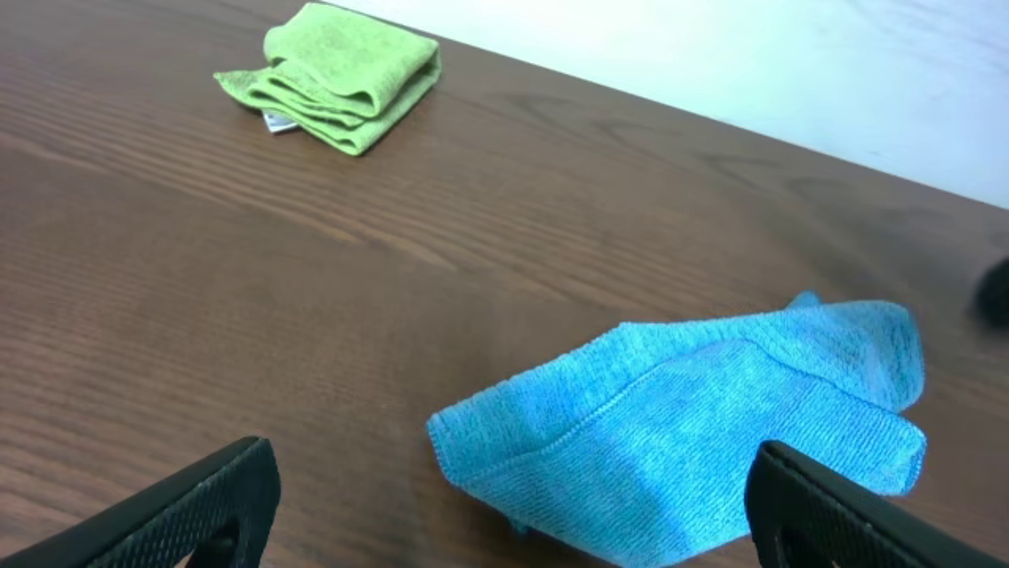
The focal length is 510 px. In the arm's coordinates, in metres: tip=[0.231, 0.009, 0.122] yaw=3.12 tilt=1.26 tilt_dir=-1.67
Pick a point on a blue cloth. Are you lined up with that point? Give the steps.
Blue cloth: at (692, 426)
Going straight down, the gripper lands: below the picture
Gap right in the picture ≈ 0.115 m
Gap up in the picture ≈ 0.082 m
Picture right, in the arm's axes = (cos(yaw), sin(yaw)) = (cos(3.12), sin(3.12)) = (-1.000, 0.022)
Picture up, in the arm's axes = (-sin(yaw), cos(yaw)) = (-0.022, -1.000)
Move = gap right × picture right + gap up × picture up = 0.115 × (-1.000, 0.022) + 0.082 × (-0.022, -1.000) = (-0.117, -0.079) m
Target = tip + move = (0.231, 0.009) + (-0.117, -0.079) = (0.114, -0.070) m
Length of the move = √((-0.117)² + (-0.079)²) = 0.141 m
Lined up (within 0.02 m)? 0.141 ≥ 0.02, so no
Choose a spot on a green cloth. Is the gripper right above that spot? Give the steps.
Green cloth: at (336, 78)
Going straight down, the gripper lands: below the picture
Gap right in the picture ≈ -0.111 m
Gap up in the picture ≈ 0.337 m
Picture right, in the arm's axes = (cos(yaw), sin(yaw)) = (cos(3.12), sin(3.12)) = (-1.000, 0.022)
Picture up, in the arm's axes = (-sin(yaw), cos(yaw)) = (-0.022, -1.000)
Move = gap right × picture right + gap up × picture up = -0.111 × (-1.000, 0.022) + 0.337 × (-0.022, -1.000) = (0.104, -0.339) m
Target = tip + move = (0.231, 0.009) + (0.104, -0.339) = (0.335, -0.330) m
Length of the move = √(0.104² + (-0.339)²) = 0.355 m
Lined up (within 0.02 m)? 0.355 ≥ 0.02, so no
